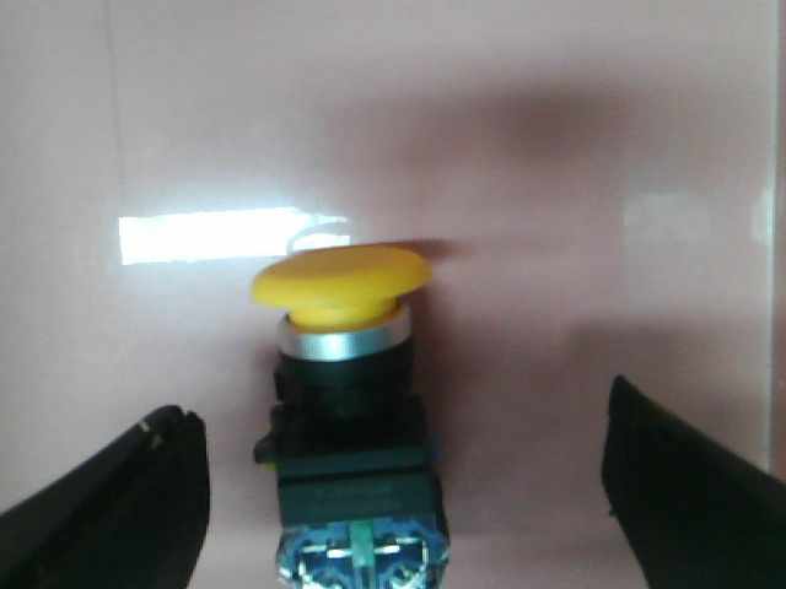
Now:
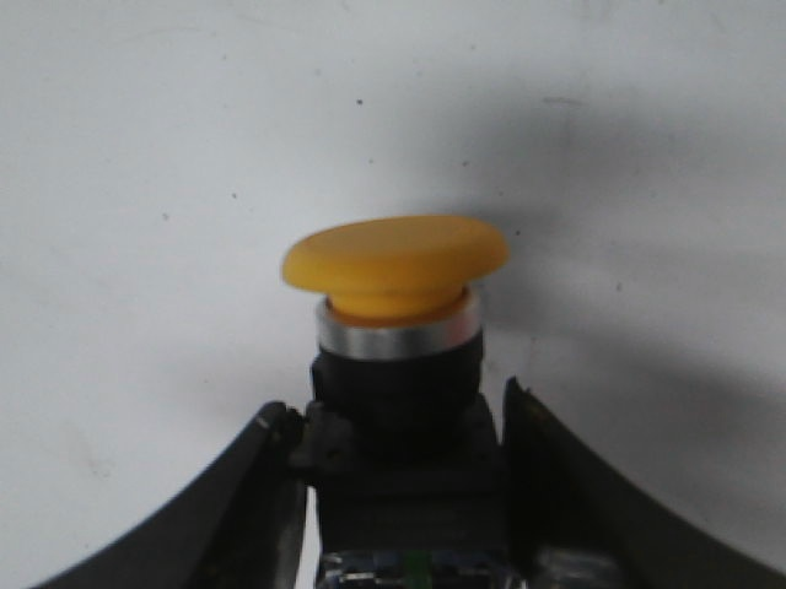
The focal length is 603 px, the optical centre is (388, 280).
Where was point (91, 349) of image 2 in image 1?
out of view
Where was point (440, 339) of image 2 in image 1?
moved
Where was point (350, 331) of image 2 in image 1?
moved
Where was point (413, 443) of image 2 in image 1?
moved
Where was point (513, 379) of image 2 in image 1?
moved
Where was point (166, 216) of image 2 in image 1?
out of view
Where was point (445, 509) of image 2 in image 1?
moved
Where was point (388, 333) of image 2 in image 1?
moved
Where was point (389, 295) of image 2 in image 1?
moved
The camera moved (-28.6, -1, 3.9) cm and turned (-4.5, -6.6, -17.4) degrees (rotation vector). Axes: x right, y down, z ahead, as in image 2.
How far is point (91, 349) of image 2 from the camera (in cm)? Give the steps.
Match in image 1: out of view, so can't triangulate
Estimated depth ≈ 18.9 cm
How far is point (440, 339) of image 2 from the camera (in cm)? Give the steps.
Match in image 1: it moved, so can't triangulate
Estimated depth ≈ 9.4 cm
